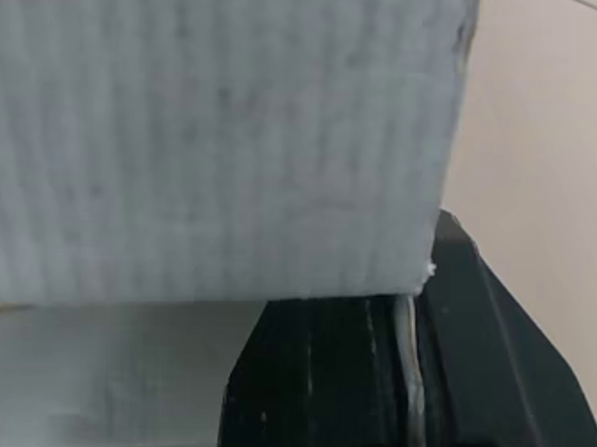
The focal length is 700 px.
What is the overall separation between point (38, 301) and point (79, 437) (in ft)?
0.21

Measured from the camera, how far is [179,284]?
61 millimetres

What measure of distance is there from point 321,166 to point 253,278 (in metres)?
0.01

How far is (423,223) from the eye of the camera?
0.06m

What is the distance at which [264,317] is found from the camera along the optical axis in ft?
0.23

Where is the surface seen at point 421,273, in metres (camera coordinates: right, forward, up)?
(0.011, 0.063, -0.004)

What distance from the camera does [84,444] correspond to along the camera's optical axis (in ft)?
0.39

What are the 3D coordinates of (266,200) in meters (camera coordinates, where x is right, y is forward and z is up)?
(-0.003, 0.057, 0.002)

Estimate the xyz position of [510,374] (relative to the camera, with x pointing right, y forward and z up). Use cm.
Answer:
(1.9, 6.4, -1.4)

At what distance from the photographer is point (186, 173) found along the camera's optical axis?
55 mm

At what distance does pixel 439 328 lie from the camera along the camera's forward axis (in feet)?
0.21

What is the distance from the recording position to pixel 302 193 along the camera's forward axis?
57 mm

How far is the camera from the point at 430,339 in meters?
0.07

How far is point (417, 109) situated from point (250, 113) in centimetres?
1.3

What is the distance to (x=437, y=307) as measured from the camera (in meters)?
0.07

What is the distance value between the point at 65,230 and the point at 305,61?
0.02 m

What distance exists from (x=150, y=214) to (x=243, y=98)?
1.3 centimetres
